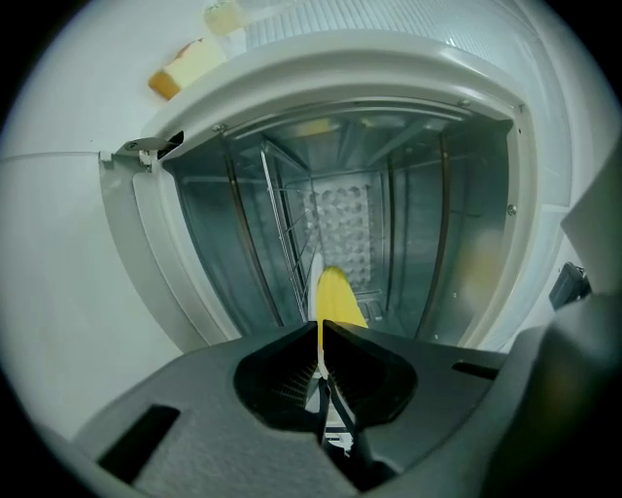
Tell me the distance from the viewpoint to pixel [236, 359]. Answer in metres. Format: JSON {"answer_m": 0.051}
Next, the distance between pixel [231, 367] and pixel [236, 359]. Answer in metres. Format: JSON {"answer_m": 0.006}
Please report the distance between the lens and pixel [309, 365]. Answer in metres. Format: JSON {"answer_m": 0.089}
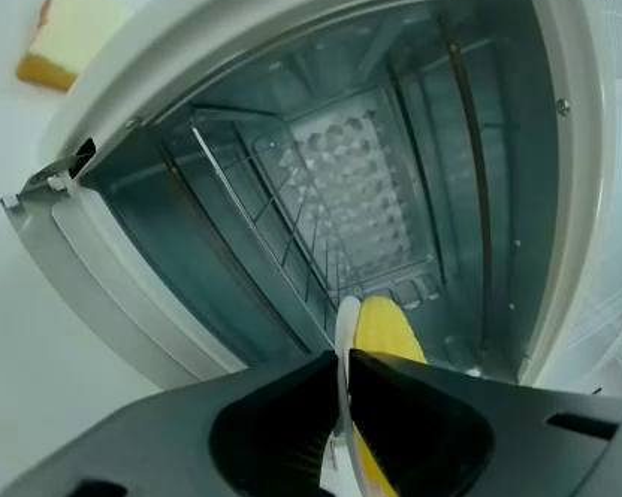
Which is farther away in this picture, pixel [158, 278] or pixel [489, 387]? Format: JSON {"answer": "pixel [158, 278]"}
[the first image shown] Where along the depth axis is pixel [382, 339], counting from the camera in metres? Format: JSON {"answer_m": 0.066}
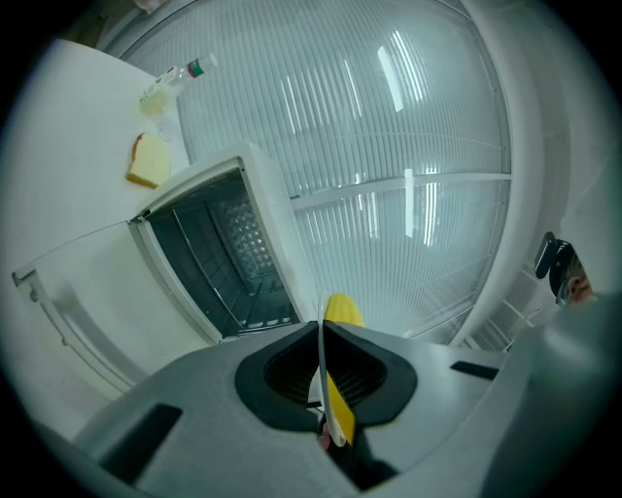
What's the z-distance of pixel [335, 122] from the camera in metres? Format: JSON {"answer_m": 0.335}
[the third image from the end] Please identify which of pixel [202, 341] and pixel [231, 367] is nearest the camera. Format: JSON {"answer": "pixel [231, 367]"}
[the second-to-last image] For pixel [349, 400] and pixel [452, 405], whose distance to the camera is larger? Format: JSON {"answer": "pixel [349, 400]"}
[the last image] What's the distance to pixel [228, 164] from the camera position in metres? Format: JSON {"answer_m": 0.149}
